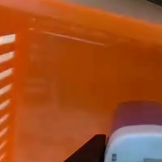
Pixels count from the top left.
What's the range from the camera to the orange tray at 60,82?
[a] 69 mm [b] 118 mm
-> [b] 118 mm
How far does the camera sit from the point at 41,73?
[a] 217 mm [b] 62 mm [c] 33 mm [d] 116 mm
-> [d] 116 mm
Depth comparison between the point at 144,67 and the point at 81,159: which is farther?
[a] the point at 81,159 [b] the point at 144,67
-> [b] the point at 144,67
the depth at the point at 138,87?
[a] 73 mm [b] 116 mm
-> [b] 116 mm
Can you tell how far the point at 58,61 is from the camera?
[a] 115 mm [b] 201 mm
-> [a] 115 mm
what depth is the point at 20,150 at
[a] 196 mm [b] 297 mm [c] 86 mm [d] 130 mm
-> [d] 130 mm
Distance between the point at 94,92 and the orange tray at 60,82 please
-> 16 mm
